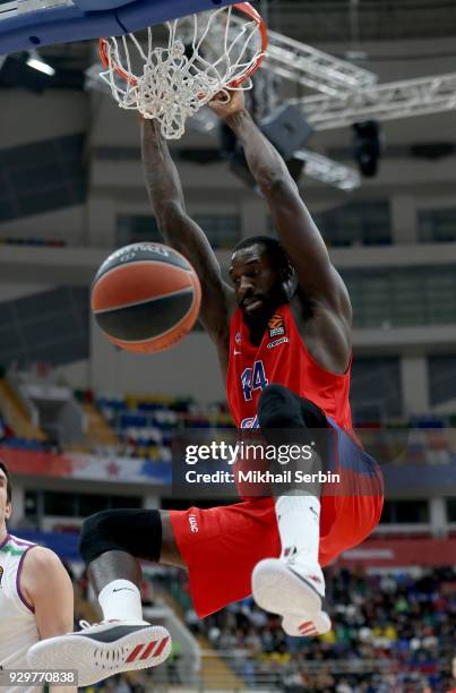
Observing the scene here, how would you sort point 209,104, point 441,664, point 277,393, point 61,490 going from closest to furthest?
1. point 277,393
2. point 209,104
3. point 441,664
4. point 61,490

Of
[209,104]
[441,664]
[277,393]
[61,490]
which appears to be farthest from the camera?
[61,490]

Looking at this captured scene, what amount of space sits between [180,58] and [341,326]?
1782mm

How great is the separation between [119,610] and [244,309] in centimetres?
133

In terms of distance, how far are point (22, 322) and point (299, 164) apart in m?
13.2

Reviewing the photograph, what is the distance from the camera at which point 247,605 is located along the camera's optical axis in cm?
2075

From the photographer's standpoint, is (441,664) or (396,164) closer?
(441,664)

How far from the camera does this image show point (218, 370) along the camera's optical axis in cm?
2775

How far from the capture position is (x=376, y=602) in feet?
69.4

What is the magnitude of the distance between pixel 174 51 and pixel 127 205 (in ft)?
75.5

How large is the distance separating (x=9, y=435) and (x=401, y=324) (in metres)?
10.5

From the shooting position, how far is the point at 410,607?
2091cm

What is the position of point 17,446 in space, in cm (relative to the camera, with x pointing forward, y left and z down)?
(2241, 435, 207)

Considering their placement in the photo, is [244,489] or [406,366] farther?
[406,366]

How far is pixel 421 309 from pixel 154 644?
81.0 feet

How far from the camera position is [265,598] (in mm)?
3363

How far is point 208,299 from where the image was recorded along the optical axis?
15.4 feet

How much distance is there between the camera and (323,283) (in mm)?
4309

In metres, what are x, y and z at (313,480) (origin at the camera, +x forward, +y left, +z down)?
(3.79, -0.30, 0.47)

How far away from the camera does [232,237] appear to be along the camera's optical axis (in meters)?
28.2

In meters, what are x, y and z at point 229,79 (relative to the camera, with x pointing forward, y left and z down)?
(4.94, -0.01, -1.21)

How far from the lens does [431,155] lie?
27.3 metres
